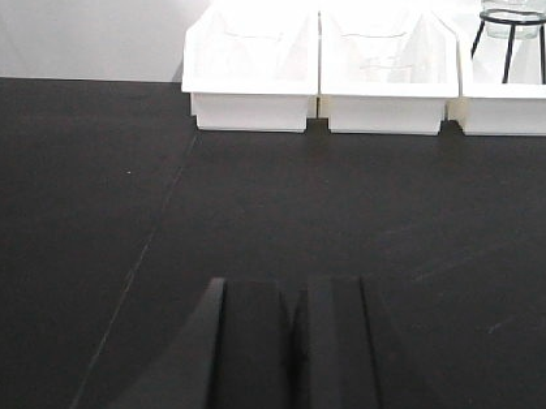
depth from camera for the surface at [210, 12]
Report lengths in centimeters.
~82.1 centimeters.
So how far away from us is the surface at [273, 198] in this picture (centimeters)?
~58.4 centimeters.
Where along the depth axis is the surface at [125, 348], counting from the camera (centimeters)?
~40.0 centimeters.
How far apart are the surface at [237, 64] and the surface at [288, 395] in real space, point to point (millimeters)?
~796 millimeters.
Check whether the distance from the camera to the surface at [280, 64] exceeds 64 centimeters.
Yes.
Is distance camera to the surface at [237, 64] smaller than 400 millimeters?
No.
